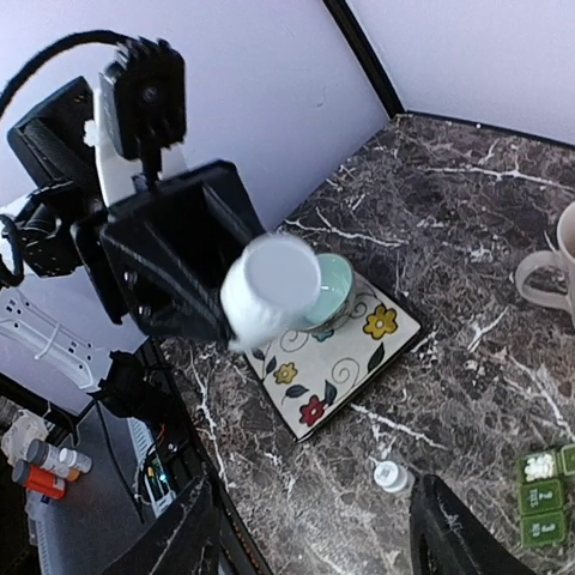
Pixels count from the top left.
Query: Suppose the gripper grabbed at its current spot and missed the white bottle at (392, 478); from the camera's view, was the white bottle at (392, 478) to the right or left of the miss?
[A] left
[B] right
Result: B
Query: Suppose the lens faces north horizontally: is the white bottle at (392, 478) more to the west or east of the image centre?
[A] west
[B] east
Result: B
